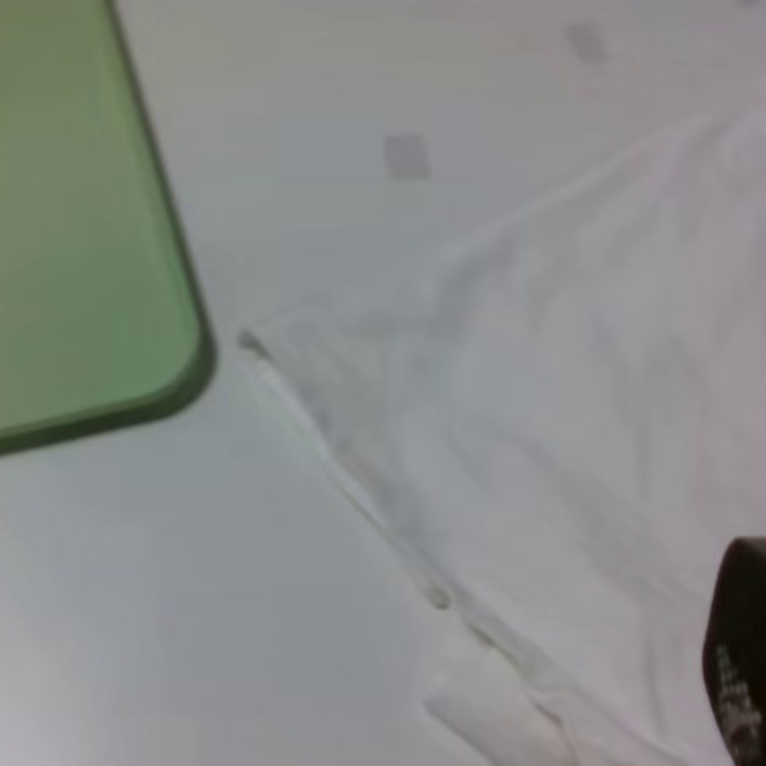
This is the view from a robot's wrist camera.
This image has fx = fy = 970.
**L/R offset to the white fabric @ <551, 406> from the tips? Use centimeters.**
10.5cm right, more or less.

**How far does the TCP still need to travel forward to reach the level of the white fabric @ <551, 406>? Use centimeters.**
Approximately 25.7cm.

